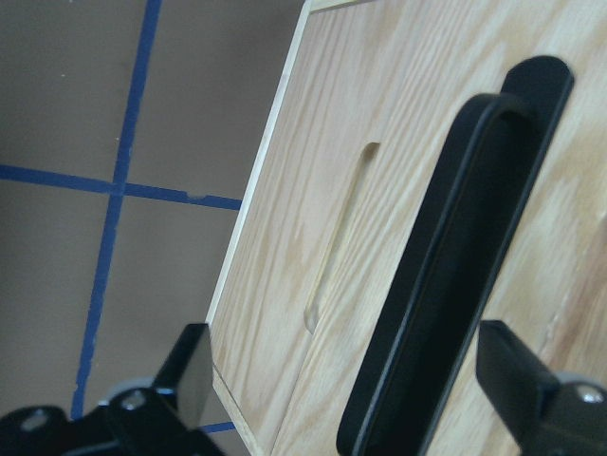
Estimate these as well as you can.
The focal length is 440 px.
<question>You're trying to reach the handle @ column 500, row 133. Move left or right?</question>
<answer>right</answer>
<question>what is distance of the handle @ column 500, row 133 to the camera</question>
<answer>6.7 in</answer>
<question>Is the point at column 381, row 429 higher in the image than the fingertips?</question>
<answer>no</answer>
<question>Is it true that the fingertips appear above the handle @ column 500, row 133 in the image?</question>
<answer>no</answer>
